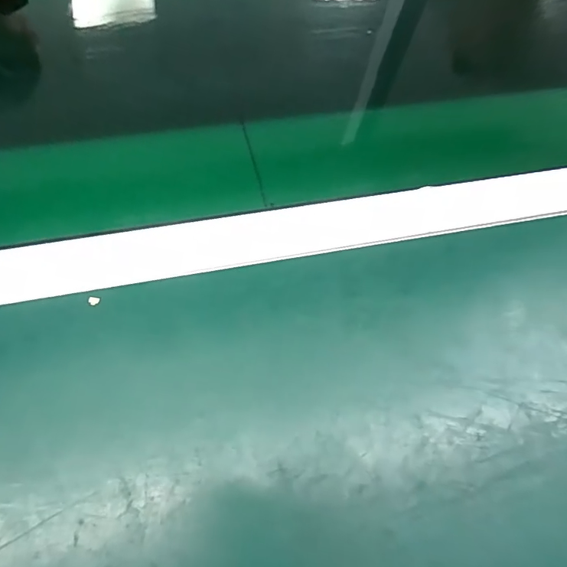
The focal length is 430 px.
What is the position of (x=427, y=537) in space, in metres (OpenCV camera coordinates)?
(0.079, 0.144, 0.248)

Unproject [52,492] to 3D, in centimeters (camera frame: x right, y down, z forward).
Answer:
(-12.8, 11.6, 22.5)

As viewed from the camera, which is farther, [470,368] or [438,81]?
[438,81]

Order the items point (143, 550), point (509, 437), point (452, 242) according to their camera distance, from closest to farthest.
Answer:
1. point (143, 550)
2. point (509, 437)
3. point (452, 242)

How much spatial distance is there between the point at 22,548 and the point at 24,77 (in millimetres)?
919

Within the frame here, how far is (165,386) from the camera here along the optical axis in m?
0.26

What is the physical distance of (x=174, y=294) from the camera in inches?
11.25

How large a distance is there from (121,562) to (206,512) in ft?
0.16

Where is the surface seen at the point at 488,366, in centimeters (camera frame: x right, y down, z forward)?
(13.1, 5.5, 29.4)

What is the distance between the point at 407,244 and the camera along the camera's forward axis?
1.098 ft

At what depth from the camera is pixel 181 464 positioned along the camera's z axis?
240 mm

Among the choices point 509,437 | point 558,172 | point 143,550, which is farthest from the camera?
point 558,172

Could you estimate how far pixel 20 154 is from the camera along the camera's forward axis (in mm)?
319

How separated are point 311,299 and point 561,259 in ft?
0.65

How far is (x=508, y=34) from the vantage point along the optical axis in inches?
31.75

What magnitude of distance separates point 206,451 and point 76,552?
0.275 feet

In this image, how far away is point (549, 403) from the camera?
0.949ft

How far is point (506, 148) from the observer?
440 mm

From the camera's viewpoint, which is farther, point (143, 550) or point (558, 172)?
point (558, 172)

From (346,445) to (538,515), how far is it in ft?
0.38

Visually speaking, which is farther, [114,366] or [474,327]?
[474,327]

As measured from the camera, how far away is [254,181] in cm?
34.7

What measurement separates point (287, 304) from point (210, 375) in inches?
2.83
